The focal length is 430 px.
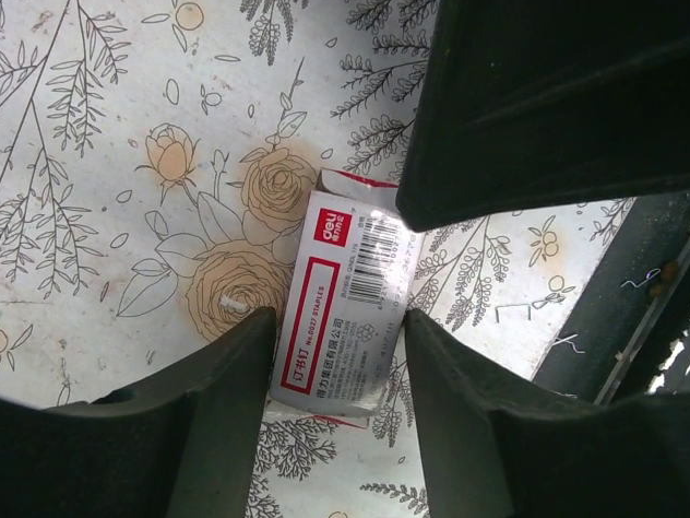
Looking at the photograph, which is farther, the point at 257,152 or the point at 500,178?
the point at 257,152

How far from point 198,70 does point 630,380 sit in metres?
0.20

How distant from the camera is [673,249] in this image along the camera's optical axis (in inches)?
6.70

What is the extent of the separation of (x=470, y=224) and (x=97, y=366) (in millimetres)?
142

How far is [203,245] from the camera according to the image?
0.15 metres

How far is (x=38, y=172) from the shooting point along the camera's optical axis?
0.15 m

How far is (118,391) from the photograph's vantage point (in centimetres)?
7.8

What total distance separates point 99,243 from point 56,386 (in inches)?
2.15

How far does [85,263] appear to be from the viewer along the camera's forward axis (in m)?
0.15

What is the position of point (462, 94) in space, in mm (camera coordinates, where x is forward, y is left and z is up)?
(92, -25, 36)

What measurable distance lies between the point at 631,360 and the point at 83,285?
21.0 cm

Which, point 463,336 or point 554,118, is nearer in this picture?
point 554,118

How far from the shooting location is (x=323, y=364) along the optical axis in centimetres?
13.2

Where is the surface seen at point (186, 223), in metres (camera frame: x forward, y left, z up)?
(0.148, 0.055, 0.012)

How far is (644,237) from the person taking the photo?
0.554 ft

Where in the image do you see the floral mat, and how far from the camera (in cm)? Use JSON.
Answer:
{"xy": [118, 127], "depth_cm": 14.6}

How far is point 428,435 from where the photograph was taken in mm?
108

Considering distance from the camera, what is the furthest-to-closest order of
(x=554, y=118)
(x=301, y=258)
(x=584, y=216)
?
(x=584, y=216)
(x=301, y=258)
(x=554, y=118)
